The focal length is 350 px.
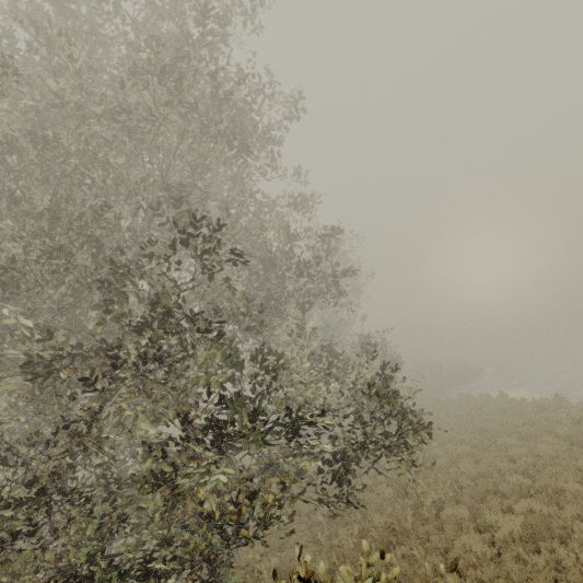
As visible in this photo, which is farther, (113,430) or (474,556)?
(113,430)

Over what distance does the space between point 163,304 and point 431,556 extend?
8736mm

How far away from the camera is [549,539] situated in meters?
7.26

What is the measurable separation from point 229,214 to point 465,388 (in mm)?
32314

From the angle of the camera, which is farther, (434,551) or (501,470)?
(501,470)

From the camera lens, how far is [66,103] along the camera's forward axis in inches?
258

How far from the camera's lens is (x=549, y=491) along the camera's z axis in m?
9.28

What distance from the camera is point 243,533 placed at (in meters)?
4.30

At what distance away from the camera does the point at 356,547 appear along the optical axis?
9.41m

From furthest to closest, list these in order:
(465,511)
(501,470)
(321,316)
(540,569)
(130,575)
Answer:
(321,316) → (501,470) → (465,511) → (540,569) → (130,575)

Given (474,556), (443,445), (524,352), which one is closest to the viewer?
(474,556)

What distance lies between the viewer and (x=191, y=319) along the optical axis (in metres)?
4.98

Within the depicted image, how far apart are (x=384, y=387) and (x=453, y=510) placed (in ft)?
17.2

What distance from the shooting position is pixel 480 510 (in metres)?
9.40

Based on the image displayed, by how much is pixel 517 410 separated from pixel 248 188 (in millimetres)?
17788

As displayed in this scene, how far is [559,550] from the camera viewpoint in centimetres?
671

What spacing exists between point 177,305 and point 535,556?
8425 mm

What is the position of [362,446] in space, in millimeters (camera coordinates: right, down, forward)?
(1723, 3751, 8239)

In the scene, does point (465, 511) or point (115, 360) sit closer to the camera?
point (115, 360)

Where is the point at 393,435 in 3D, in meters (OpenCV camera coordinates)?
(2.38, 3.37, 7.94)

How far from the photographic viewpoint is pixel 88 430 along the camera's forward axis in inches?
186

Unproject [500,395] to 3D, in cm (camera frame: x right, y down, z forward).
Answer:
(1388, 692, 2240)
